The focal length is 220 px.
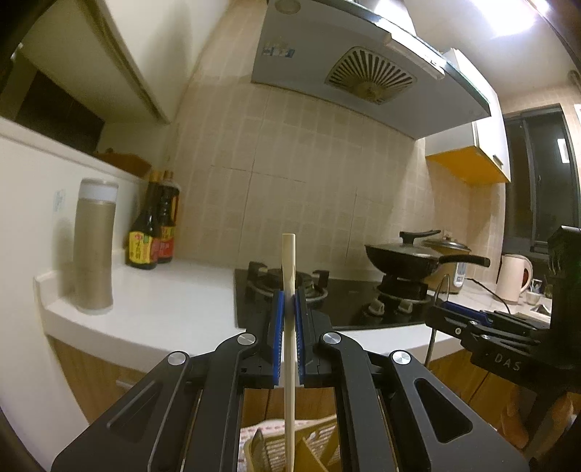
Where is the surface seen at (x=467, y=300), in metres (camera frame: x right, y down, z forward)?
(0.725, 0.245, 0.675)

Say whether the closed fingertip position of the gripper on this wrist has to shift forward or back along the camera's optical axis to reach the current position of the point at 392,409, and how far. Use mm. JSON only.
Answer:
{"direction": "back", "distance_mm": 81}

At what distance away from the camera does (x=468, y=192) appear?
113.6 centimetres

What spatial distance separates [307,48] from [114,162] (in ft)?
2.334

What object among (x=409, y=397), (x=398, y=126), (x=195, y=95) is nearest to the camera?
(x=409, y=397)

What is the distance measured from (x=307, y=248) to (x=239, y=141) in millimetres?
493

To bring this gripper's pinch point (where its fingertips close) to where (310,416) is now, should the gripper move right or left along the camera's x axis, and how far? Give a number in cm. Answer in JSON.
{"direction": "right", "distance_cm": 3.4}

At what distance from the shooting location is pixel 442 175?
104.8cm

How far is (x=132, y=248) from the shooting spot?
0.484 m

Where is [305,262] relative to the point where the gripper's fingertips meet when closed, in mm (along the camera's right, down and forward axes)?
(61, 51, 751)

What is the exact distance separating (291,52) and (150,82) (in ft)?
1.520

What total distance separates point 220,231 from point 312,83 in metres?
0.705

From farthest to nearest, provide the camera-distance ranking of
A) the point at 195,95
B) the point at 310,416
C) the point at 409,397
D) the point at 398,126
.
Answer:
the point at 398,126 → the point at 195,95 → the point at 310,416 → the point at 409,397

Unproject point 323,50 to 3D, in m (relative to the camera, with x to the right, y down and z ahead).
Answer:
(0.109, -0.631, 0.534)

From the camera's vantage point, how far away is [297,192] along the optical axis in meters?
0.848

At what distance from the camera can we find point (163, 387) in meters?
0.050

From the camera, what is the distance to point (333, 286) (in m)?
0.698

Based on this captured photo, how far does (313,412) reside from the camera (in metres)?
0.290

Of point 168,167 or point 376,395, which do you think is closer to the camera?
point 376,395

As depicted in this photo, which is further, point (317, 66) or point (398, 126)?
point (398, 126)

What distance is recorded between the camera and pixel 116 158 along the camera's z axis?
491 mm

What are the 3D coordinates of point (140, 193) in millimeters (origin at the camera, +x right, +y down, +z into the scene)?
(-453, -142, 556)

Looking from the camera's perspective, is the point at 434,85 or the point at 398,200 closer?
the point at 434,85

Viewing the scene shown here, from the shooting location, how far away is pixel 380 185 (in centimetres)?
93.7

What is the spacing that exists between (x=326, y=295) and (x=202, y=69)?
39.39 inches

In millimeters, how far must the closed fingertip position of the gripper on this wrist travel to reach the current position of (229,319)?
266

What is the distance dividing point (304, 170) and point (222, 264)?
474 millimetres
